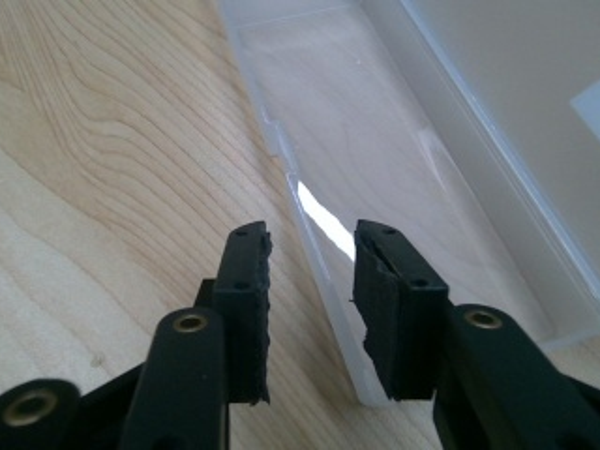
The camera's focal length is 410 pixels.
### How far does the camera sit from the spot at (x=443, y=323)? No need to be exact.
The depth is 7 cm.

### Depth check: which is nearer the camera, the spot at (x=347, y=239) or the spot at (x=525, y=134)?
Closer: the spot at (x=347, y=239)

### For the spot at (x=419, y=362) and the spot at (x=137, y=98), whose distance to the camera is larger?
Probably the spot at (x=137, y=98).

